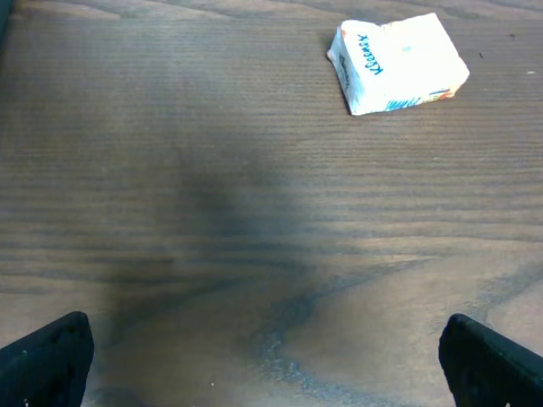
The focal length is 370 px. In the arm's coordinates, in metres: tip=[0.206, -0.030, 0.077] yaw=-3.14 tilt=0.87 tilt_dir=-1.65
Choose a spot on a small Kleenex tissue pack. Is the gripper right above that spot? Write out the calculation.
Small Kleenex tissue pack: at (397, 61)
Going straight down, the gripper lands at: (242, 347)
Gap right in the picture ≈ 0.083 m
Gap up in the picture ≈ 0.155 m
Picture right, in the arm's axes = (cos(yaw), sin(yaw)) = (cos(-3.14), sin(-3.14)) = (-1.000, -0.002)
Picture up, in the arm's axes = (-sin(yaw), cos(yaw)) = (0.002, -1.000)
Move = gap right × picture right + gap up × picture up = 0.083 × (-1.000, -0.002) + 0.155 × (0.002, -1.000) = (-0.083, -0.155) m
Goal = tip + move = (0.206, -0.030) + (-0.083, -0.155) = (0.123, -0.185) m
Length of the move = √((-0.083)² + (-0.155)²) = 0.176 m
Lined up (within 0.02 m)? 0.176 ≥ 0.02, so no
